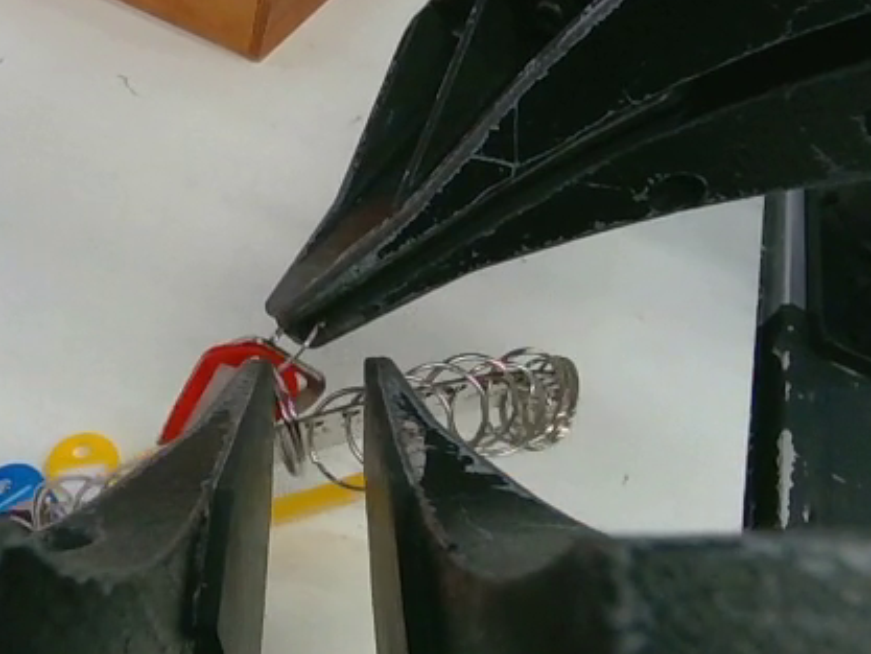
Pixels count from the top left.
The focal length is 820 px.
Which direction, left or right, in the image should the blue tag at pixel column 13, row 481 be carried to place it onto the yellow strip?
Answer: right
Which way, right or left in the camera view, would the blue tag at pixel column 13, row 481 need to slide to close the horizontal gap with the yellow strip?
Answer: right
